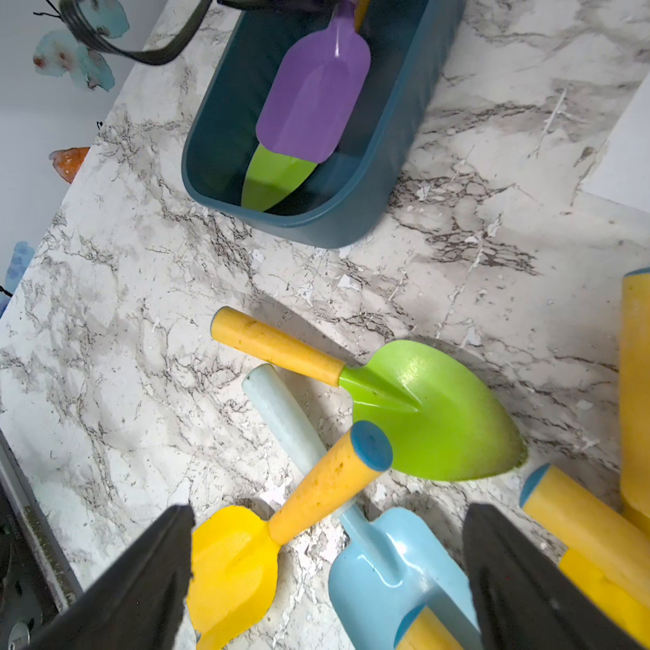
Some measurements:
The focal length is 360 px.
Would the fingertips undershoot the level of the green blade were the gripper moved 10 centimetres forward along its axis? Reply YES or NO.
Answer: YES
Moving the gripper 60 centimetres ahead, are its fingertips carried past the purple shovel? Reply YES or NO.
Answer: YES
Is the end effector positioned to the right of the green blade? Reply YES or NO.
Answer: YES
